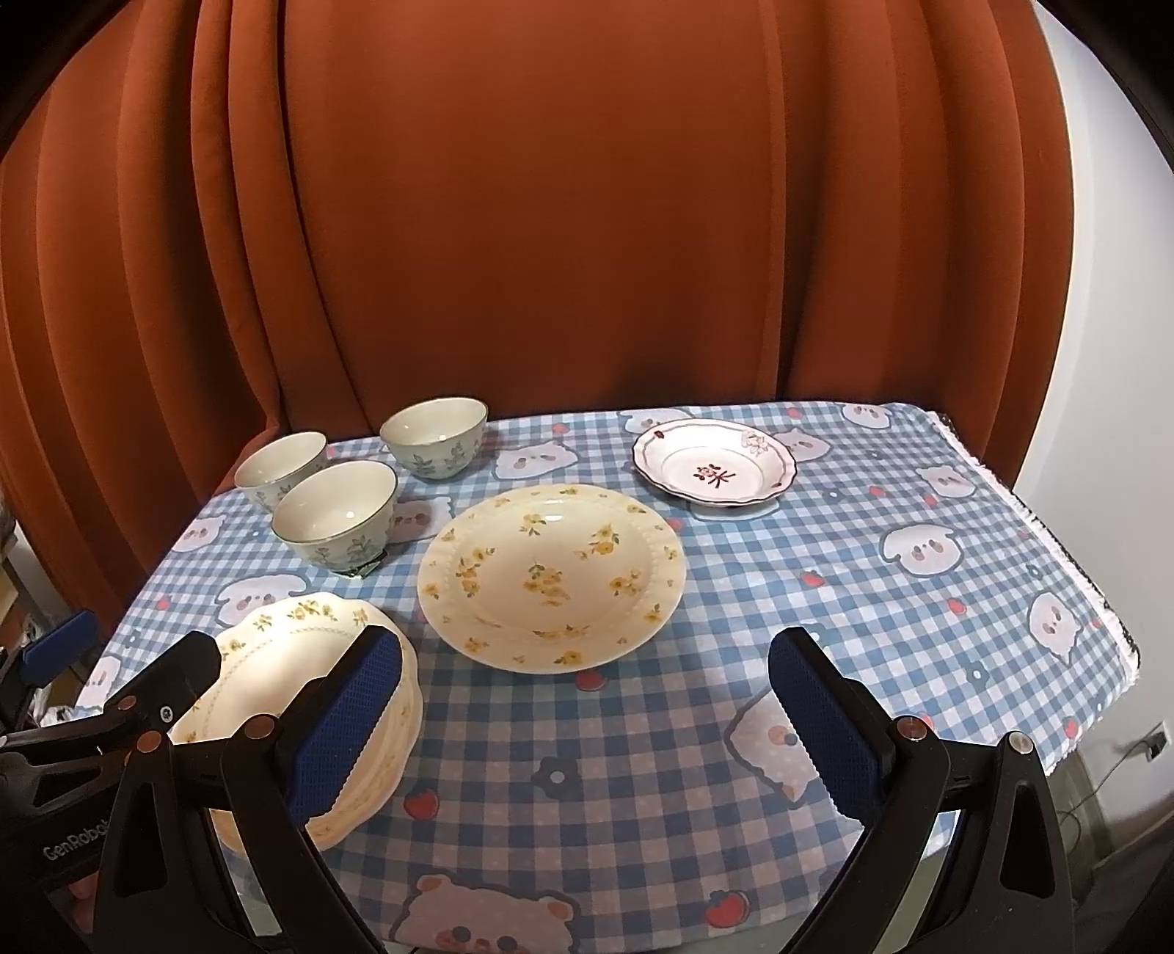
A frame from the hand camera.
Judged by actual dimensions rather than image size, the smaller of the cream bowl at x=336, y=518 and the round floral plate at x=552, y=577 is the cream bowl.
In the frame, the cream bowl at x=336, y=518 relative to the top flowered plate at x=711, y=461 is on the left.
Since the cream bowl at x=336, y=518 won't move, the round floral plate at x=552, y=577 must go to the left in the image to meet it.
